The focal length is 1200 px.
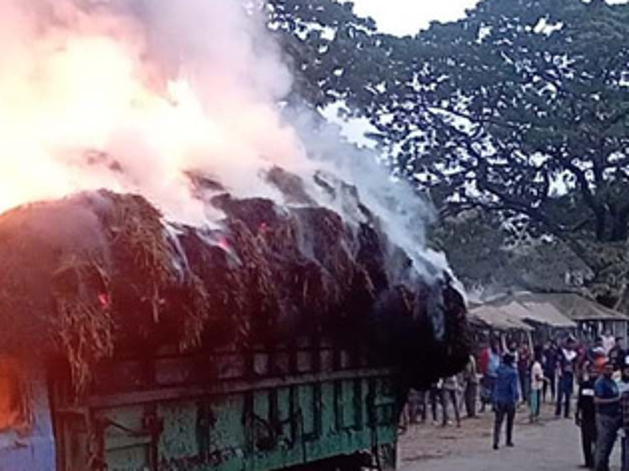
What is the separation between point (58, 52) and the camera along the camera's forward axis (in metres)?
11.5

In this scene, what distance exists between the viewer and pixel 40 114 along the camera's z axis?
10737 mm

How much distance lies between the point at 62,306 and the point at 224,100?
5980 mm

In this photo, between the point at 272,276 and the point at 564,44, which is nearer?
the point at 272,276

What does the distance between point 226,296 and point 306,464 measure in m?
2.74

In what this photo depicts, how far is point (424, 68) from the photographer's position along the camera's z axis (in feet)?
120

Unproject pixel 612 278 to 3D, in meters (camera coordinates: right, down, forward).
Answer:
(8.91, 1.28, 35.46)

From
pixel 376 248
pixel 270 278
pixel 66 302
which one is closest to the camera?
pixel 66 302

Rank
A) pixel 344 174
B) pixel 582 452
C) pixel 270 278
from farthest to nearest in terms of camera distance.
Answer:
pixel 582 452 → pixel 344 174 → pixel 270 278

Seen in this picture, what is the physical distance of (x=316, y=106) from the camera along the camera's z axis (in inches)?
931

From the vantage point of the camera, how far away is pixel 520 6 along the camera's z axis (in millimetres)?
36750

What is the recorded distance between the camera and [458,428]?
951 inches

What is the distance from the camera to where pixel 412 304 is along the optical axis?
40.3 ft

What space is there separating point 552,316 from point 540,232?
5855 millimetres

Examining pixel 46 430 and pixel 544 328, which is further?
pixel 544 328

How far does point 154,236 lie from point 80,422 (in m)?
1.35

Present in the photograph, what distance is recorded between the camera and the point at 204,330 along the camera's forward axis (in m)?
9.25

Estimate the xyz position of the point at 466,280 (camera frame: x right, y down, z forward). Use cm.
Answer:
(600, 177, 4711)

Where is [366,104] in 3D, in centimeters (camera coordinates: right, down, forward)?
(127, -318, 2937)

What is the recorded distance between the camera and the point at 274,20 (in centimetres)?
2435

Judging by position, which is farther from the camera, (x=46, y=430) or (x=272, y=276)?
(x=272, y=276)

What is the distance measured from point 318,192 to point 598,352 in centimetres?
1469

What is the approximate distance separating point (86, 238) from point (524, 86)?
2952cm
